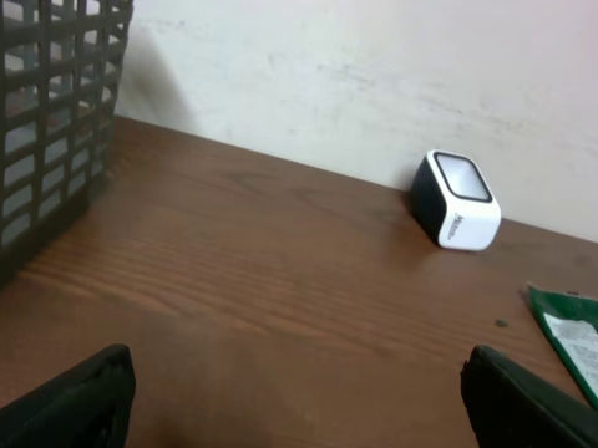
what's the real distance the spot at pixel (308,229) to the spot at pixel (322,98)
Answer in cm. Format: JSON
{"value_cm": 21.1}

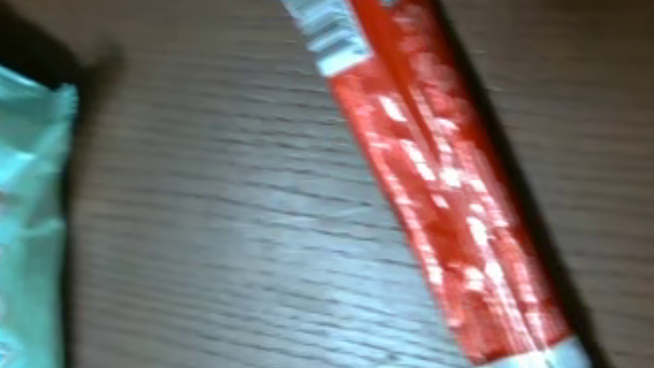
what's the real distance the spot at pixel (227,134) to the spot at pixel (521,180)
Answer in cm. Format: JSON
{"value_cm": 7.8}

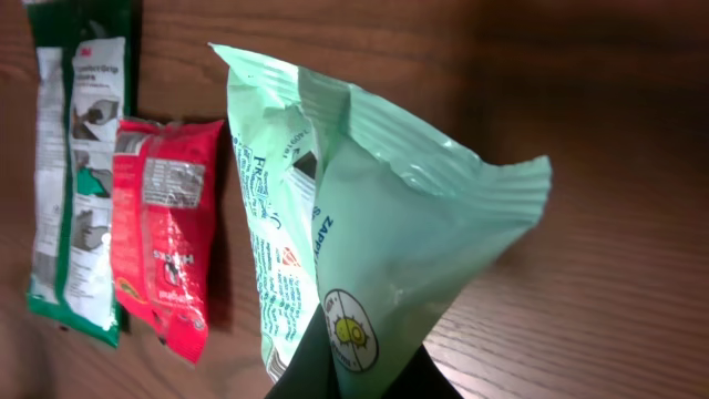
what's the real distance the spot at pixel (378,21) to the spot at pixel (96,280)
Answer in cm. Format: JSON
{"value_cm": 30.2}

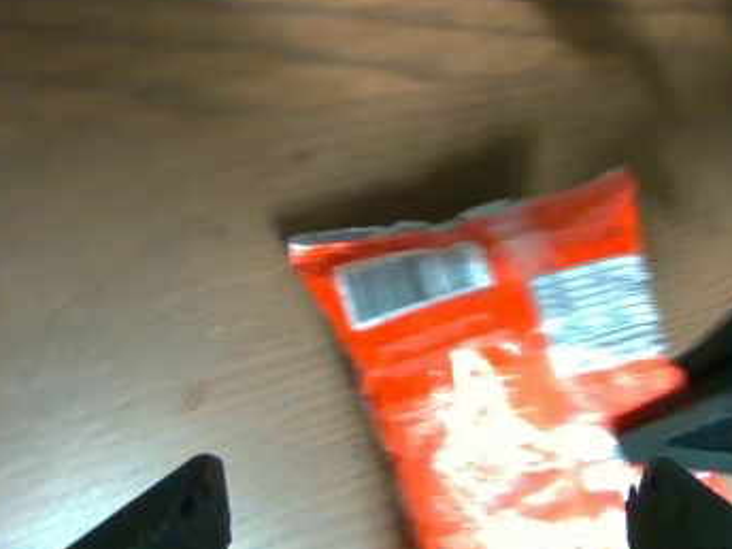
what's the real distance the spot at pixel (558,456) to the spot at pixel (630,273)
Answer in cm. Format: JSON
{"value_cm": 5.9}

